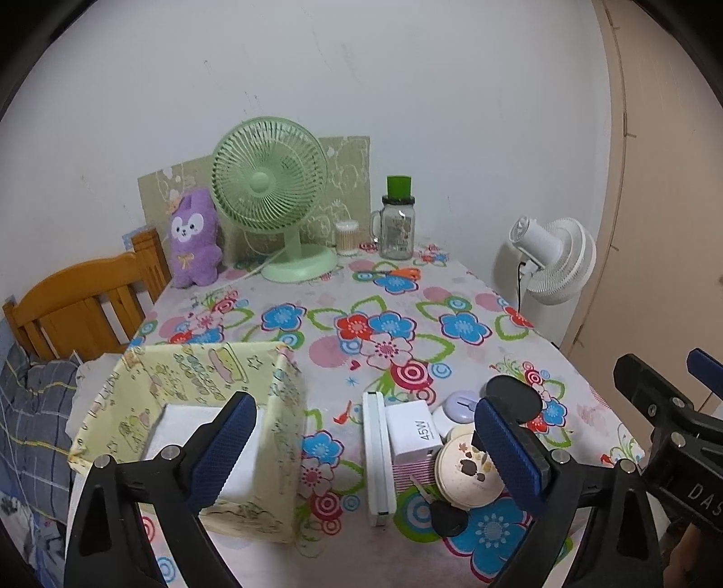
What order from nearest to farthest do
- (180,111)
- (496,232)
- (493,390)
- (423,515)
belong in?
(423,515) < (493,390) < (180,111) < (496,232)

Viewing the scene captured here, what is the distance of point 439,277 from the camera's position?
1.809ft

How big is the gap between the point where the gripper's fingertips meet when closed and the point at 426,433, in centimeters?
14.3

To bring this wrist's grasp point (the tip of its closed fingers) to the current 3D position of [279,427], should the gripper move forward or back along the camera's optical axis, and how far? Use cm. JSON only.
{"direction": "forward", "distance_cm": 4.9}

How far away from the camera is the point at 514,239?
27.57 inches

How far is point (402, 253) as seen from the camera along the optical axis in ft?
2.01

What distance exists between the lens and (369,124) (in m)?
0.56

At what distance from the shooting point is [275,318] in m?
0.45

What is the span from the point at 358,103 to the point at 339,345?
1.852 ft

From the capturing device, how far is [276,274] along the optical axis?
0.56 metres

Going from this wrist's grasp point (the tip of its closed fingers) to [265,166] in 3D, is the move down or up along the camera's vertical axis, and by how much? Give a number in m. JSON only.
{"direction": "up", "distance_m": 0.278}

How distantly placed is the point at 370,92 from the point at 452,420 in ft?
2.28

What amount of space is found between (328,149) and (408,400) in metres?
0.58

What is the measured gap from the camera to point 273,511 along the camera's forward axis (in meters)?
0.14

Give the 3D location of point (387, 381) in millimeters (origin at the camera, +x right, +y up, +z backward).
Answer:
(28, -78, -328)

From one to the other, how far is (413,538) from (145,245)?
0.77 m

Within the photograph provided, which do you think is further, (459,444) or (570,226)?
(570,226)

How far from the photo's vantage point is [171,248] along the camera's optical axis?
1.695 ft

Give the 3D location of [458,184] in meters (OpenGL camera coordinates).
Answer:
(0.268, 0.375, -0.693)

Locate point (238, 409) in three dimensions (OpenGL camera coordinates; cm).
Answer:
(-4.8, -3.5, -9.5)

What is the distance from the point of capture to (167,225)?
0.55 meters

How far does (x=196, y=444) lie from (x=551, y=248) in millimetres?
866

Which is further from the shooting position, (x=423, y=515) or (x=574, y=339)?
(x=574, y=339)

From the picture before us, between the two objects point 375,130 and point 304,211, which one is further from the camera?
point 375,130

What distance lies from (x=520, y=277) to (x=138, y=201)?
1092 millimetres

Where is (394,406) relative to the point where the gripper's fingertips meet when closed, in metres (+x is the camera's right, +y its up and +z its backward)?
(0.031, -0.055, -0.137)

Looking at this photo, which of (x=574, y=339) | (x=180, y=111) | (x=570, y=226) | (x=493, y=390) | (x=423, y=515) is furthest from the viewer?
(x=574, y=339)
